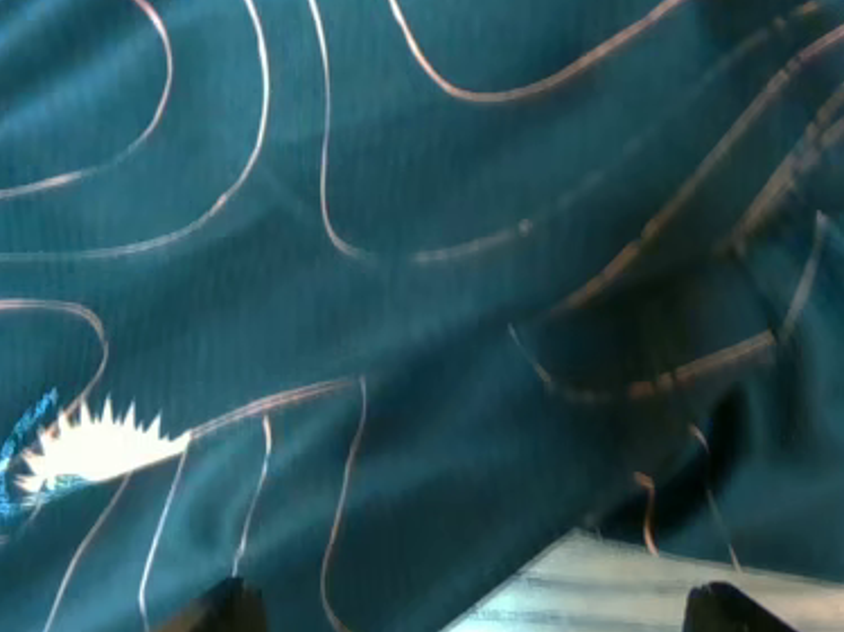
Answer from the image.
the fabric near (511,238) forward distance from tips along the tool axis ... 5.2 centimeters.
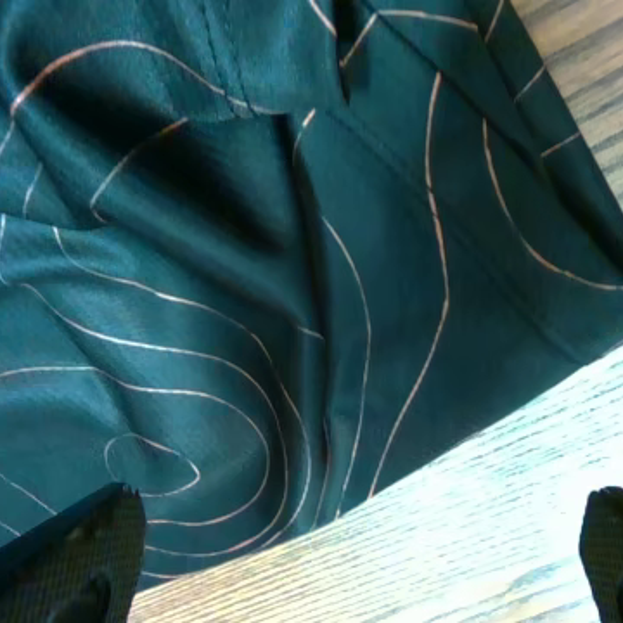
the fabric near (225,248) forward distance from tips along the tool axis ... 3.9 centimeters.
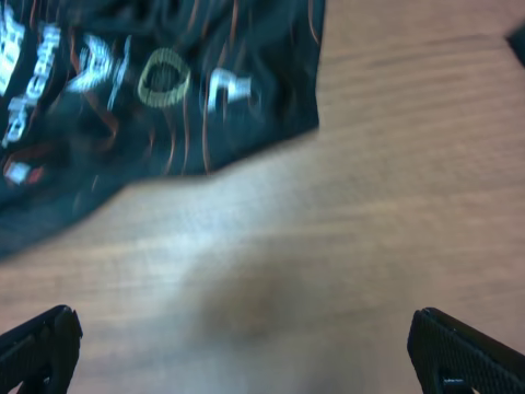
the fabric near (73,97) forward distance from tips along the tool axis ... 18.9 centimeters.
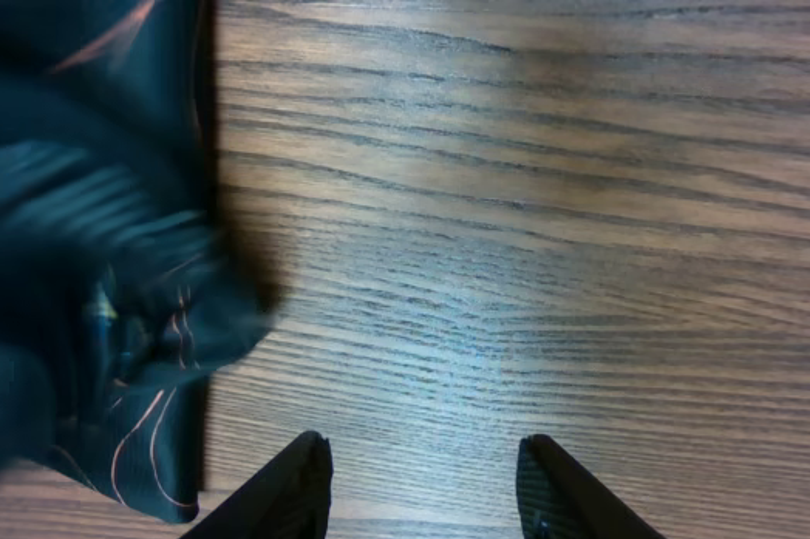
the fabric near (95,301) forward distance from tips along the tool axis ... 6.3 centimeters.
